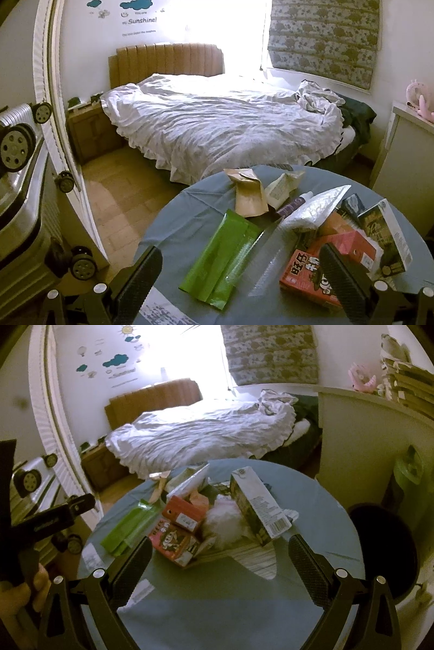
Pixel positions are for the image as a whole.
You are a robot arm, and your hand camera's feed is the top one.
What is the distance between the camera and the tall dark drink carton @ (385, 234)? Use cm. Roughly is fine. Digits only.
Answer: 23
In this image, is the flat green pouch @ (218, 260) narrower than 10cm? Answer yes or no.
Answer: yes
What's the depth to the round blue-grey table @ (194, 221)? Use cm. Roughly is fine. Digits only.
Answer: 31
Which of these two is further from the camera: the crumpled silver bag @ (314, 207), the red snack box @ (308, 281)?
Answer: crumpled silver bag
